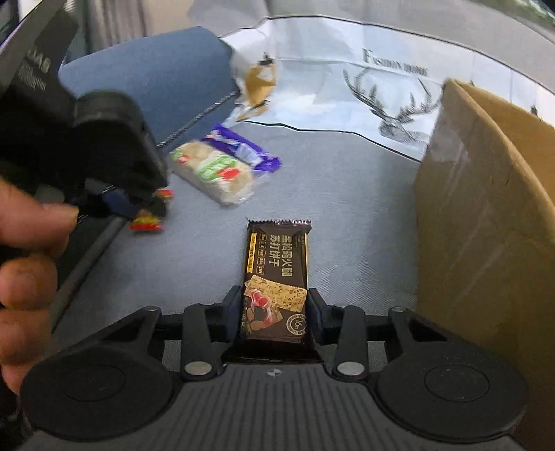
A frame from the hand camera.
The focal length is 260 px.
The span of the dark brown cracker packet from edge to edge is 3 cm.
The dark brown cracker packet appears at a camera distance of 15 cm.
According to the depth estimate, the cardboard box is 10 cm from the camera.
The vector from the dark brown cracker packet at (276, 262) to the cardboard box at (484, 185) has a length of 13 cm.
